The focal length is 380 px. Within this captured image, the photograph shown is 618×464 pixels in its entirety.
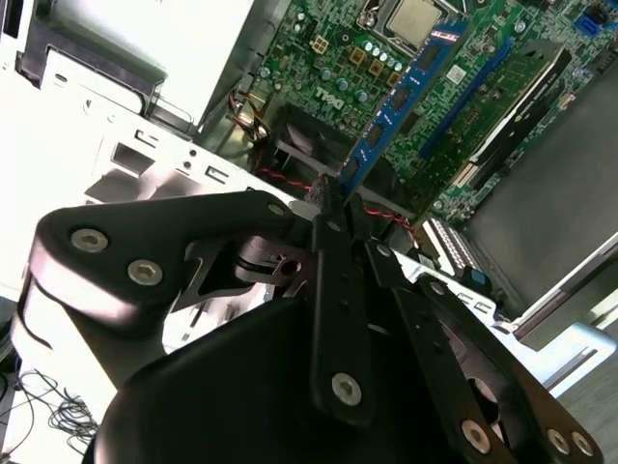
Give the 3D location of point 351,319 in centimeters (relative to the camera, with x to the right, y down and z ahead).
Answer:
(0.9, 1.9, 8.1)

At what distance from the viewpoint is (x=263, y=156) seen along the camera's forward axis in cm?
22.4

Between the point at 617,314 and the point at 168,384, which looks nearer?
the point at 168,384

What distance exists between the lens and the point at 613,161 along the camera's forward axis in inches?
10.34

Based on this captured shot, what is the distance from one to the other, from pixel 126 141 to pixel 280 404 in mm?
166

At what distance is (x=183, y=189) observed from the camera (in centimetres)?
38.0

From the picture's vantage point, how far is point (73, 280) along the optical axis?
0.067 m

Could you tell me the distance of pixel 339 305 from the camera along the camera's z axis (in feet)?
0.273

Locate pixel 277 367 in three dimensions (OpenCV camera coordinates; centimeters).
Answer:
(-0.6, 2.6, 7.1)

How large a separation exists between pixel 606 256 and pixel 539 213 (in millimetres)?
88

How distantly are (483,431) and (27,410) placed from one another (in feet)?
7.267

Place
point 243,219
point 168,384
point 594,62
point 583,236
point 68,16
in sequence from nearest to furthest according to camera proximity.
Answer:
point 168,384 → point 243,219 → point 68,16 → point 583,236 → point 594,62

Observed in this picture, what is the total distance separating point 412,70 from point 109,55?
0.449 feet

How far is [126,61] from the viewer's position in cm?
17.9

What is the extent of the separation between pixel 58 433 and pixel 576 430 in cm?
227.8

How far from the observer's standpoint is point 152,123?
0.184 meters

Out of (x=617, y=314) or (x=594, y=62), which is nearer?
(x=594, y=62)

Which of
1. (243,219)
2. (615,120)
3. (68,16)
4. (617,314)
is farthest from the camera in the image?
(617,314)

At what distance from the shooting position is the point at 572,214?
0.276m

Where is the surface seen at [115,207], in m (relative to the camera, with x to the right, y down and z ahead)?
(-0.042, -0.005, 0.083)

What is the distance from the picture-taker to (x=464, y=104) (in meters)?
0.315

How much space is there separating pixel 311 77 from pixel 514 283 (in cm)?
23.3
